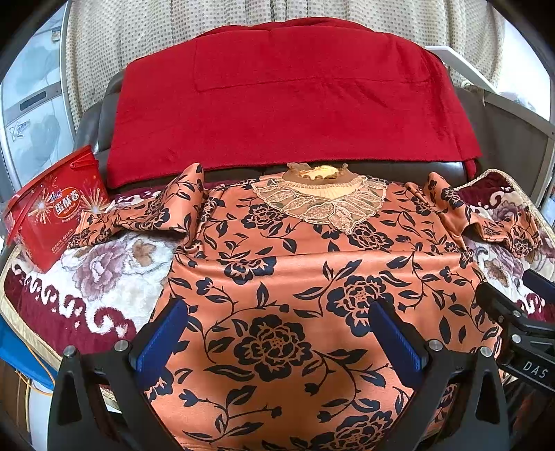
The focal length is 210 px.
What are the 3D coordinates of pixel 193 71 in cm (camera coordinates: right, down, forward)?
(-25.8, -52.1, 48.6)

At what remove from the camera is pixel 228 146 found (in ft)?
1.646

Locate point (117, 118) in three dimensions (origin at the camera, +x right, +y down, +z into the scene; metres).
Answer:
(-0.567, -0.426, 0.517)

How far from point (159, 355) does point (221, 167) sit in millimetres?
500

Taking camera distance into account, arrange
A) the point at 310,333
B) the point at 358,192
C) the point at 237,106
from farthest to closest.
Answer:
1. the point at 237,106
2. the point at 358,192
3. the point at 310,333

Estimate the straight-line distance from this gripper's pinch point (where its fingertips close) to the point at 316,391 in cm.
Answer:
12.0

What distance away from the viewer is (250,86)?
480 mm

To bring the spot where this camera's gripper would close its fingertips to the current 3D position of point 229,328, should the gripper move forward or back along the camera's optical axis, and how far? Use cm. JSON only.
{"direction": "forward", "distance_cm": 8.9}

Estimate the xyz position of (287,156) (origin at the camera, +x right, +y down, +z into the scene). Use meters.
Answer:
(0.029, -0.194, 0.492)

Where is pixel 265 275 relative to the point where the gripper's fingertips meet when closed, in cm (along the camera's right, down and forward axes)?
(-1.1, 1.2, 12.7)

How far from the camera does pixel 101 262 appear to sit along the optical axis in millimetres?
295

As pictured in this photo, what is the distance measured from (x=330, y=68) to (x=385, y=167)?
0.325 metres

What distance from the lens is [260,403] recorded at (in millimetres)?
155

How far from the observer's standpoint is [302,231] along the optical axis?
0.325m

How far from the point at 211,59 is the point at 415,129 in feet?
2.128

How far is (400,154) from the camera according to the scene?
1.498ft

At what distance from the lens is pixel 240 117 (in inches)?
19.35

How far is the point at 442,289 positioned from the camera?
21.4 cm

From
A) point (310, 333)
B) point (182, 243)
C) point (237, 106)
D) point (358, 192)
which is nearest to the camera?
point (310, 333)

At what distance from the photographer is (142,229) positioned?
0.298 meters

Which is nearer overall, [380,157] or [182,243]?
[182,243]

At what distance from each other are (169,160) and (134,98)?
0.340 metres

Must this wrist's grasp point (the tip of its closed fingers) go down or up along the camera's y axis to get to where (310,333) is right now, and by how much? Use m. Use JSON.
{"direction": "down", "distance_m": 0.067}

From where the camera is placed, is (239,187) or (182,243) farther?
(239,187)

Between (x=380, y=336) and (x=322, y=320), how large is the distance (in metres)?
0.128

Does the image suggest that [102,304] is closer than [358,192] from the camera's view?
Yes

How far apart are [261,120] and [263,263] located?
402 mm
